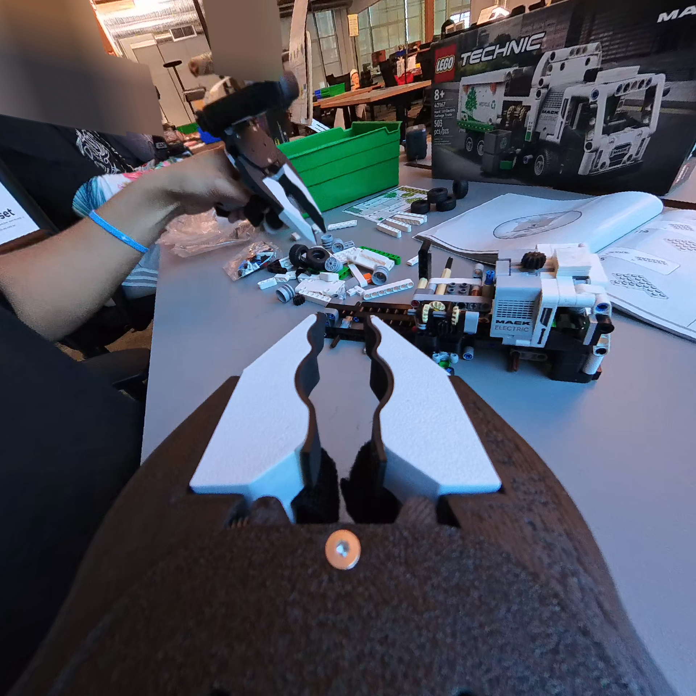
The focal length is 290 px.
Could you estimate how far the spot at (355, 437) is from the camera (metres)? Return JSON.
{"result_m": 0.197}
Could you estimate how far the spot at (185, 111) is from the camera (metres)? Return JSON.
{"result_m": 4.935}
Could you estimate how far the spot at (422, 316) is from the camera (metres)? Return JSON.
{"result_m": 0.204}
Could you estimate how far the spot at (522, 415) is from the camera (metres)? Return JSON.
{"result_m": 0.184}
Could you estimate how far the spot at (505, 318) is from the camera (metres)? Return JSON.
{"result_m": 0.184}
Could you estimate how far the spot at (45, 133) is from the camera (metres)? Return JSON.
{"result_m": 0.687}
